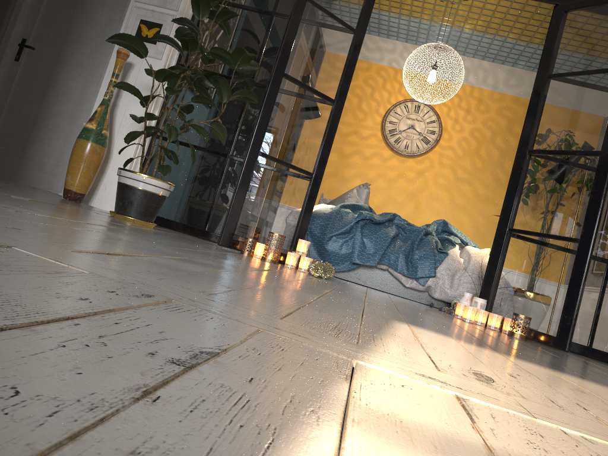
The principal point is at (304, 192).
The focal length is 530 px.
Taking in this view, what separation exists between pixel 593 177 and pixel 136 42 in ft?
9.41

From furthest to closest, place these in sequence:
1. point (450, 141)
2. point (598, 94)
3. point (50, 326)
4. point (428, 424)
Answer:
point (450, 141)
point (598, 94)
point (428, 424)
point (50, 326)

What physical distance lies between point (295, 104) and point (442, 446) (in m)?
3.19

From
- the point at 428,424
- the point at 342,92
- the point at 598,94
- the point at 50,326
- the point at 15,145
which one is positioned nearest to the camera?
the point at 50,326

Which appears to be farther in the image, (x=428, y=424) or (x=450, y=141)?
(x=450, y=141)

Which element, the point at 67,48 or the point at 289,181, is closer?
the point at 289,181

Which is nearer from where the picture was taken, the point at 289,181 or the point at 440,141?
the point at 289,181

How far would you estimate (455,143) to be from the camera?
6340mm

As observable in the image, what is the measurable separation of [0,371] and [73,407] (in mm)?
69

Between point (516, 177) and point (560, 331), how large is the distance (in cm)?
105

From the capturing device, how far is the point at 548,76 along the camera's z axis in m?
3.63

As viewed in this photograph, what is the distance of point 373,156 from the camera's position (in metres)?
6.44

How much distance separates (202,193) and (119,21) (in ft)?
5.66

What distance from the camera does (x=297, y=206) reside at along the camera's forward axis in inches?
145

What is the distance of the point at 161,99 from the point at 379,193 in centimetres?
320

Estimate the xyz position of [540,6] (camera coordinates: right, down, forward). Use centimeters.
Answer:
(224, -176, 498)

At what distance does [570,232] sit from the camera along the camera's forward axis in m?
3.20

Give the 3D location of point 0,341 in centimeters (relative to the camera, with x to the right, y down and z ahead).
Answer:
(-25, 12, 44)

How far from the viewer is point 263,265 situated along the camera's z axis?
2803 millimetres

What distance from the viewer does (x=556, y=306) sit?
3.14 metres

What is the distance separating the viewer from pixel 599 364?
2.90 metres

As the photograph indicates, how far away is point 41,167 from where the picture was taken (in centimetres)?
429

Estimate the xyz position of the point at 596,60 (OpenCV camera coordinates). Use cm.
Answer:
(189, -85, 340)
